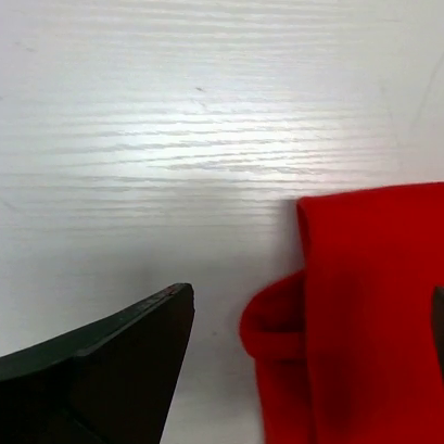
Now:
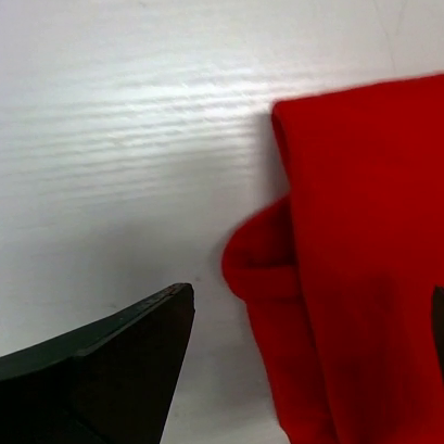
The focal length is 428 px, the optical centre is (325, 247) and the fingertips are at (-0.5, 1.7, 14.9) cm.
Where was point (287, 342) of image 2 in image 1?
[287, 401]
